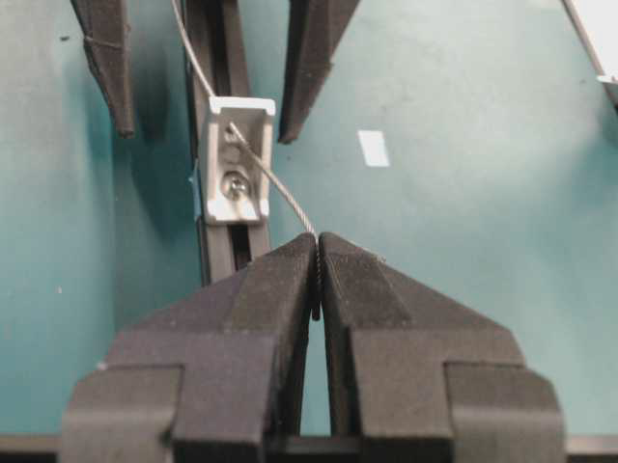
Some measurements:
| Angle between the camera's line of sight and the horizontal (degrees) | 59 |
